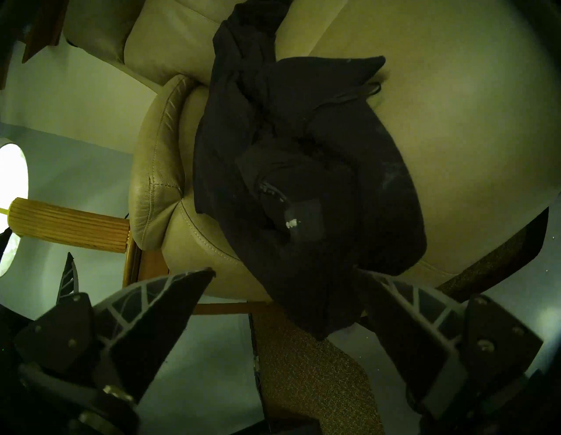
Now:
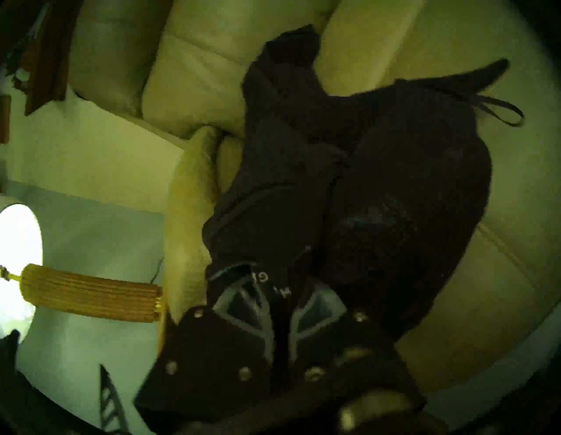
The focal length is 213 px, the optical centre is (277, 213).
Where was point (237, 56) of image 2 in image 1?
[211, 14]
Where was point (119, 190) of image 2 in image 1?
[101, 131]
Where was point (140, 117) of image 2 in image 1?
[122, 62]
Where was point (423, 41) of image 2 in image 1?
[343, 22]
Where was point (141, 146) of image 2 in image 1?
[124, 88]
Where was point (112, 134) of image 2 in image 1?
[98, 75]
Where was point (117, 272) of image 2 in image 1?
[95, 209]
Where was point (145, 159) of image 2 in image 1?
[127, 101]
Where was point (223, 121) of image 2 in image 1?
[193, 71]
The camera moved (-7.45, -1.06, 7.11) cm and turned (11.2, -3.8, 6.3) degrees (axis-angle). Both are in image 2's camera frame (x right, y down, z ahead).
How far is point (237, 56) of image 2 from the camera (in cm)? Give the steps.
Same point in image 1: (211, 14)
Lens distortion: too large to triangulate
Depth ≈ 40.9 cm
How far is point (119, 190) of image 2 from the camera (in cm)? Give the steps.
Same point in image 1: (101, 131)
Lens distortion: too large to triangulate
Depth ≈ 119.2 cm
